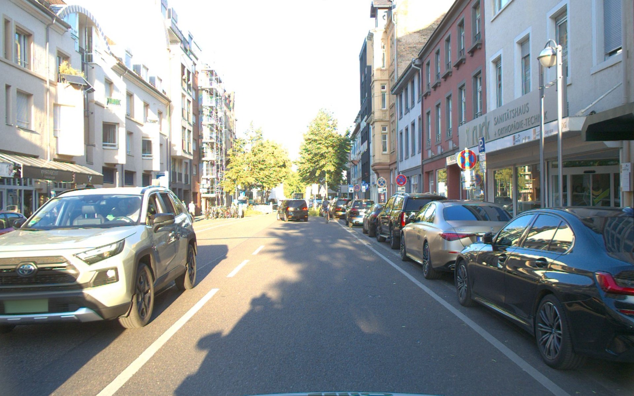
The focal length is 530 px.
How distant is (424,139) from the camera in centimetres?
3230

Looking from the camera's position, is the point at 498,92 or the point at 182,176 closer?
the point at 498,92

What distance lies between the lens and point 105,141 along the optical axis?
36.9 meters

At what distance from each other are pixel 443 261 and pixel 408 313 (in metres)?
2.74

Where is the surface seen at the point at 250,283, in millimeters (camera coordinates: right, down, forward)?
(-1284, 1515, 9536)

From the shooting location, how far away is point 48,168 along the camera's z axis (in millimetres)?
27069

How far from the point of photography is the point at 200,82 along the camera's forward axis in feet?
207

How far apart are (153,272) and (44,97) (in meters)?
23.5

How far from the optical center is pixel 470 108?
2289 cm

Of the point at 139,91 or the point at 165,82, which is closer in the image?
the point at 139,91

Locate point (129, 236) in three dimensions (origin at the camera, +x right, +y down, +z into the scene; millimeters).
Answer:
(-2234, 464, 6193)

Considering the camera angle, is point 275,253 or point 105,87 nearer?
point 275,253

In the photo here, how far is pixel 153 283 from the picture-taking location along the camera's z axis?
21.5 ft

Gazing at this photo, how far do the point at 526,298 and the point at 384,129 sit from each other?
4394cm

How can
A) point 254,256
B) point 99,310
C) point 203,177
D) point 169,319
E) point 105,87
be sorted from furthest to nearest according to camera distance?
point 203,177 > point 105,87 > point 254,256 > point 169,319 > point 99,310

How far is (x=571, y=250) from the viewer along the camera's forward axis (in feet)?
16.0

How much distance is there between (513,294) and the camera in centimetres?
595

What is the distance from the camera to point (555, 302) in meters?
4.97

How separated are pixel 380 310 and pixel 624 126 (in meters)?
6.67

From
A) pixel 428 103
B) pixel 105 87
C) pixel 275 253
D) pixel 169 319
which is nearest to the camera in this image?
pixel 169 319

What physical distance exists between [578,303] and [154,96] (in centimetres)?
4426

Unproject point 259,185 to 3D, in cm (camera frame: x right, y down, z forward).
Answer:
(-810, -117, 6924)

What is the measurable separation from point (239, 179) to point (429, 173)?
2856cm
